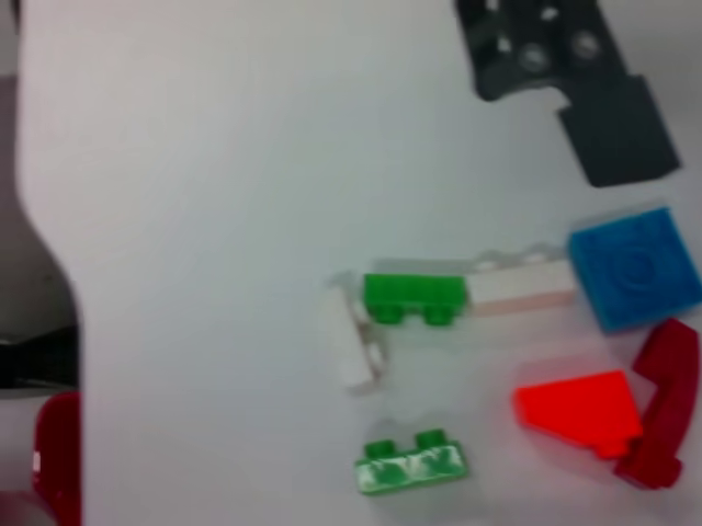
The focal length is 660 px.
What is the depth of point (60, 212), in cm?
24.2
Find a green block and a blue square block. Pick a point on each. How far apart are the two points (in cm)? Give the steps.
Green block: at (386, 470), depth: about 19.3 cm
Blue square block: at (632, 263), depth: about 20.7 cm
Gap across the image: about 9.7 cm
Depth gap = 20.7 - 19.3 = 1.4 cm
Total distance = sqrt(gap across the image^2 + depth gap^2) = sqrt(9.7^2 + 1.4^2) = 9.8 cm
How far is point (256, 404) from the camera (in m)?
0.21
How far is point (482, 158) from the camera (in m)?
0.23
